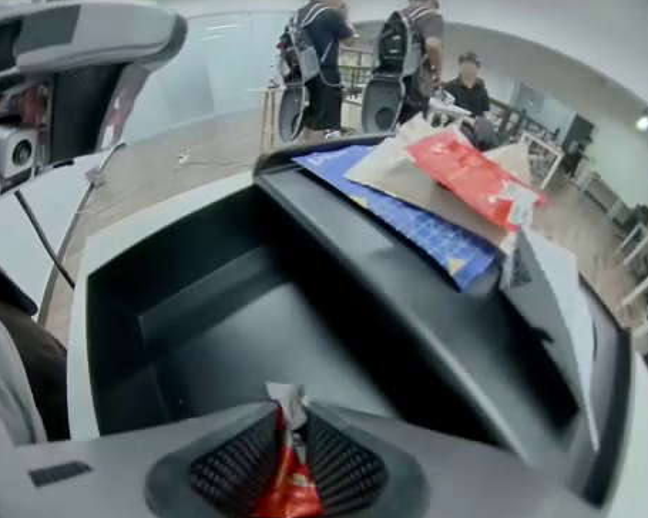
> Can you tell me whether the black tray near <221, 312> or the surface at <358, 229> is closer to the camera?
It's the surface at <358, 229>.
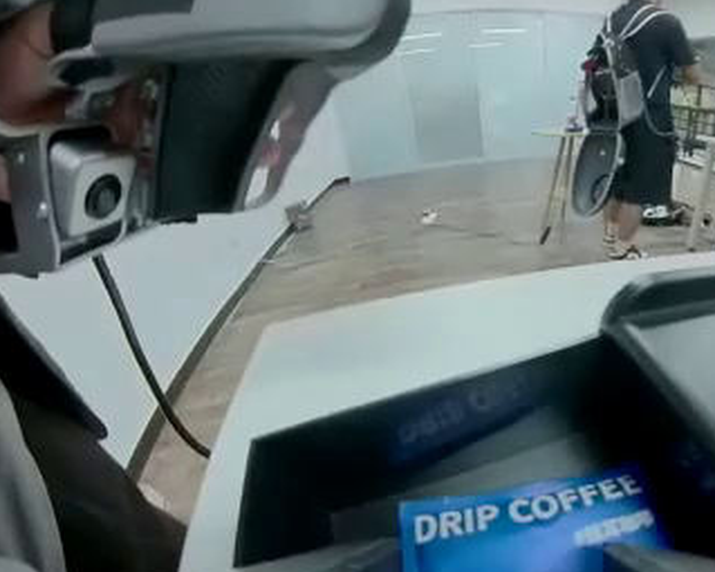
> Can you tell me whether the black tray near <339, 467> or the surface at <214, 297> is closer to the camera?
It's the black tray near <339, 467>.
